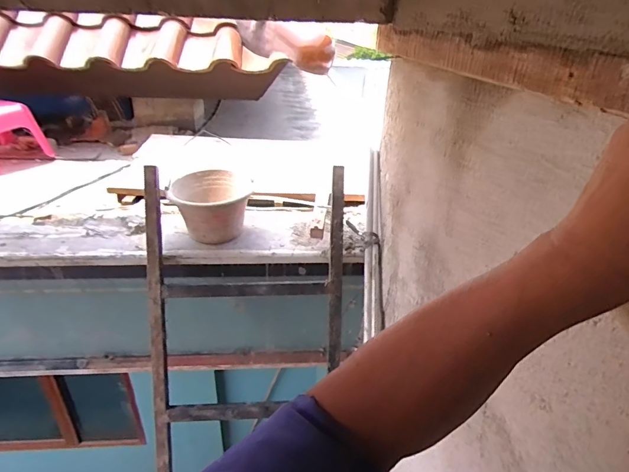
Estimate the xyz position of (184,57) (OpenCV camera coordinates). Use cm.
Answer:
(-57.8, -79.0, 177.9)

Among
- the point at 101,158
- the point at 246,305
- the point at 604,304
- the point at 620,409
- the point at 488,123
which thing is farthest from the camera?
the point at 101,158

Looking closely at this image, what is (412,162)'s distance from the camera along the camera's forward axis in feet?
2.991

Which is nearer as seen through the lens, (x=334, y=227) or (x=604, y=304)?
(x=604, y=304)

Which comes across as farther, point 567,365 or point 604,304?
point 567,365

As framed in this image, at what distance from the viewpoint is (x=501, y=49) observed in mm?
491

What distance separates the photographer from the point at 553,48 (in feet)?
1.308

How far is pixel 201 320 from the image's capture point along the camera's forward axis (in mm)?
1343

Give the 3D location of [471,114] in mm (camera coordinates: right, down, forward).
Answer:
(253, -196, 648)

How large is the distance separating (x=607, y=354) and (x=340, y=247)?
2.646 ft

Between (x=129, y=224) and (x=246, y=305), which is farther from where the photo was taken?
(x=246, y=305)

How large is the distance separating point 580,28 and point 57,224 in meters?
1.319

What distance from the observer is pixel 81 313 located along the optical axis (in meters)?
1.376

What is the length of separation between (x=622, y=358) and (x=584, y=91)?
0.808 ft

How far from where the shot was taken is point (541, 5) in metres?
0.418

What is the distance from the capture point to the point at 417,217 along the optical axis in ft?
2.922

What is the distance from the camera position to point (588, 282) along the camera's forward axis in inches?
8.12

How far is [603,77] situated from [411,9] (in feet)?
1.803

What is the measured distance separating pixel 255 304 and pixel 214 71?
107.4cm

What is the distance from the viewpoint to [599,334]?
397 millimetres

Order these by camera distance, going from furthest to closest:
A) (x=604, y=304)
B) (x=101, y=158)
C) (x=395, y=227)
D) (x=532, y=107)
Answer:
(x=101, y=158)
(x=395, y=227)
(x=532, y=107)
(x=604, y=304)

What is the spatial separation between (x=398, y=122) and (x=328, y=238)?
1.274ft

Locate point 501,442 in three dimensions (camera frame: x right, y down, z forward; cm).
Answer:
(27.3, 30.3, 58.8)
